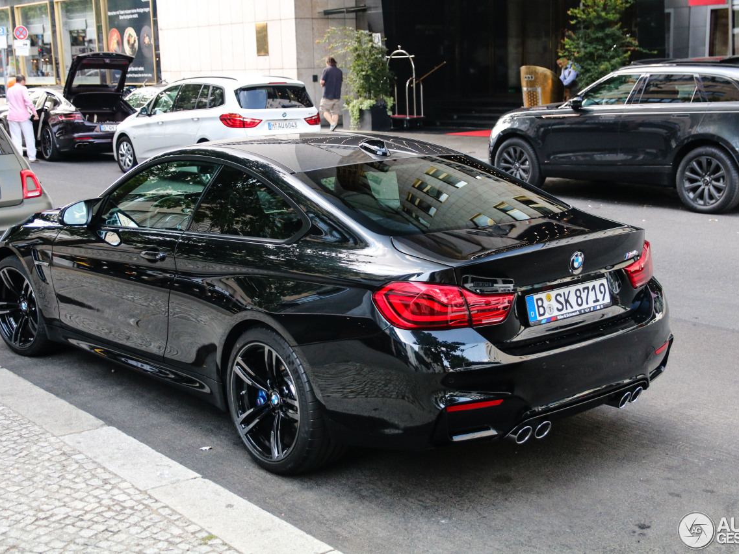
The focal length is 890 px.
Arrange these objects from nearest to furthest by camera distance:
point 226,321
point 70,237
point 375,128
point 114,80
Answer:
1. point 226,321
2. point 70,237
3. point 114,80
4. point 375,128

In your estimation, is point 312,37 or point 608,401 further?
point 312,37

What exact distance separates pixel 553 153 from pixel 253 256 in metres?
9.05

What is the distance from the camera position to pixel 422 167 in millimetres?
4543

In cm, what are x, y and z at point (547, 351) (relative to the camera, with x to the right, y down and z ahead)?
(73, 31, 368)

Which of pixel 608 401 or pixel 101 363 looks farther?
pixel 101 363

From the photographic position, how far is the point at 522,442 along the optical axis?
3.72 meters

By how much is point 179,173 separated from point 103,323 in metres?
1.03

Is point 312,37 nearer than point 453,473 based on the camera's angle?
No

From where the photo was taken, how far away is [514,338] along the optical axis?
3.62 m

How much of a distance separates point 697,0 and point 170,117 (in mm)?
10709

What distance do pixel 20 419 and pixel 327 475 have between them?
5.70 feet

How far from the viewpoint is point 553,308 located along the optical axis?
3.75m

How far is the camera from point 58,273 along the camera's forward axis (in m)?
5.47

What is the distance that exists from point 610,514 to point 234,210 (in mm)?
2239

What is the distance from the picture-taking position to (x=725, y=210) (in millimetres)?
10872

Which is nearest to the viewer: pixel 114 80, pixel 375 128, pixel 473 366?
pixel 473 366

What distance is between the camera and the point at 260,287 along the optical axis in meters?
4.03

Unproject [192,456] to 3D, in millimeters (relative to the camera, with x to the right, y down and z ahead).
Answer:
(-867, 880, 4364)

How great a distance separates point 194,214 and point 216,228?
24 centimetres

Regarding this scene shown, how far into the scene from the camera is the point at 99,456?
416cm

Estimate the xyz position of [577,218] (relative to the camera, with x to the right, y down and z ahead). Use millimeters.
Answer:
(999, -281, 4299)

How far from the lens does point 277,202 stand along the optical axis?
4.24 meters
